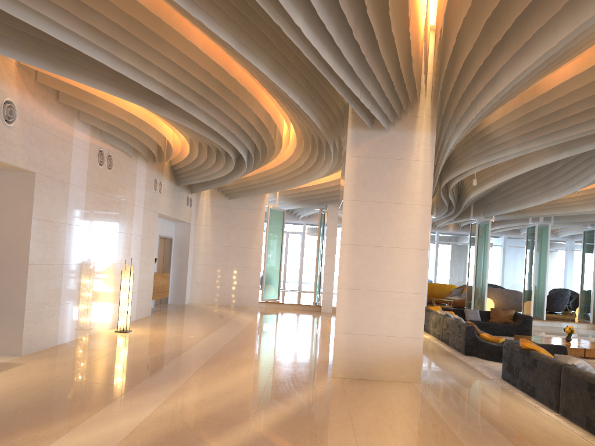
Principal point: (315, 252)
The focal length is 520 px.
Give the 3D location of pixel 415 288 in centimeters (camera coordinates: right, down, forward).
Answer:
(140, 51, 724)

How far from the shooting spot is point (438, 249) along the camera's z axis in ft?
80.6

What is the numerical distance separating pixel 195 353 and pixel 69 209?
3102 millimetres

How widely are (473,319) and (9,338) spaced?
10.8 metres

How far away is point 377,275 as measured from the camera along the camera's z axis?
23.8 ft

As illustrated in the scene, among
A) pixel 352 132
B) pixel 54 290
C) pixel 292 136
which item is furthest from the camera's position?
pixel 292 136

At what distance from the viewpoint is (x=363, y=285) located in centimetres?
724

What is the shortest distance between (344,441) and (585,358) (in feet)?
25.6

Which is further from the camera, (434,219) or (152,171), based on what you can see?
(434,219)

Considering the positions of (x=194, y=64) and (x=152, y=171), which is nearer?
(x=194, y=64)

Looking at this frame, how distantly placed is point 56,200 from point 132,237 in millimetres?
3432

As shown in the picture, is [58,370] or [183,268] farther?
[183,268]

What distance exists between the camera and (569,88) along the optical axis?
20.3 feet

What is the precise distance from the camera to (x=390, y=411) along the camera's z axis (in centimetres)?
570

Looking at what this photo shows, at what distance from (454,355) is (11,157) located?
801 centimetres

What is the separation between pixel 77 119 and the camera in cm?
842

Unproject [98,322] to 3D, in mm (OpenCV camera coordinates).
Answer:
(-4120, 1328, 9789)

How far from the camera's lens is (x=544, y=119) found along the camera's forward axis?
23.1 ft

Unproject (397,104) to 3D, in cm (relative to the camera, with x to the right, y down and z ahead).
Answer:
(111, -200, 695)

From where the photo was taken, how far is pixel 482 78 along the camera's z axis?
5.59 meters

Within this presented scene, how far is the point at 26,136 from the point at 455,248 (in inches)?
810

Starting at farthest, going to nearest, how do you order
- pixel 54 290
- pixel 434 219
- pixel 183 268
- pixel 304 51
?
pixel 434 219
pixel 183 268
pixel 54 290
pixel 304 51

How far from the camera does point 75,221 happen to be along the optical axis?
8570mm
